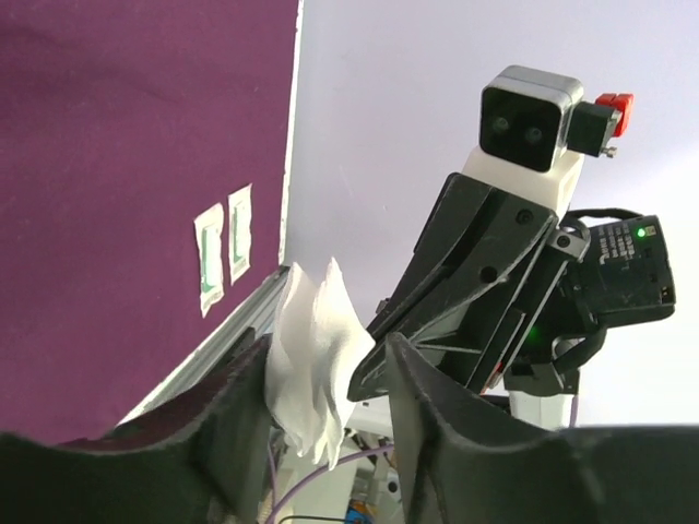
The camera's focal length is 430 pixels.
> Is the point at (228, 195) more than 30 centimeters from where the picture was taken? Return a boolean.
True
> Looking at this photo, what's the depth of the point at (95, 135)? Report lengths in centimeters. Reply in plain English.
The z-distance from the camera to the point at (95, 135) is 29.9 centimeters.
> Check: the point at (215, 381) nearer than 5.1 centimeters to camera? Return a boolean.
False
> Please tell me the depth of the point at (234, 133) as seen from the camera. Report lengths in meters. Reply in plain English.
The point at (234, 133) appears at a camera distance of 0.503 meters.
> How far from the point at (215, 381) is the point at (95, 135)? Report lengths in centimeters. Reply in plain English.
The distance from the point at (95, 135) to the point at (215, 381) is 27.8 centimeters.
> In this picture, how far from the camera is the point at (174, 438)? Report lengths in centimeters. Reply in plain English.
The depth of the point at (174, 438) is 6.5 centimeters.
